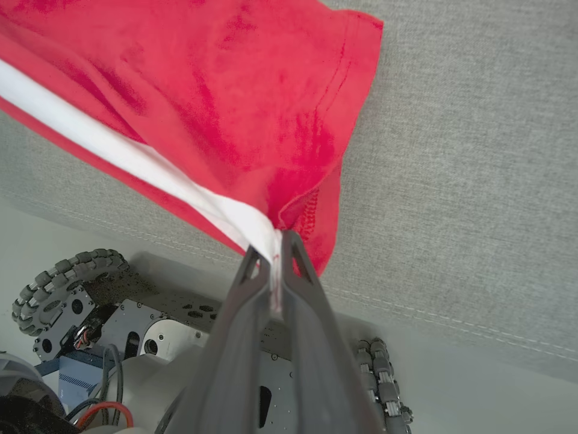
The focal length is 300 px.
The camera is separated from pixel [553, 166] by 0.145 metres.
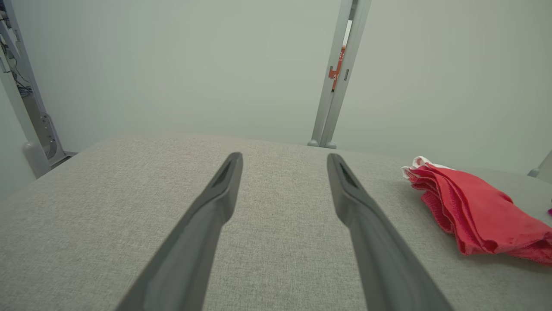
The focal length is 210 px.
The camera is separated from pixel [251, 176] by 0.324 metres.
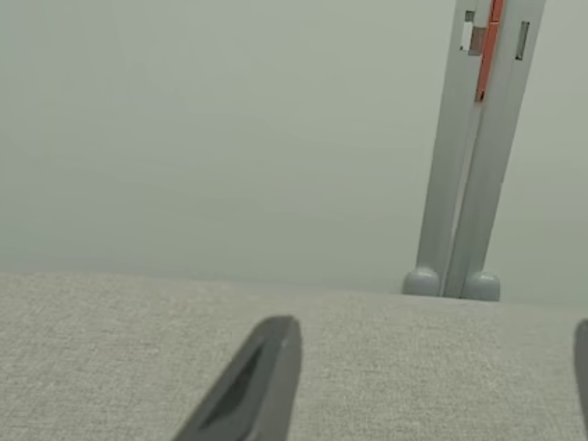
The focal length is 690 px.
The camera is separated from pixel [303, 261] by 0.732 metres.
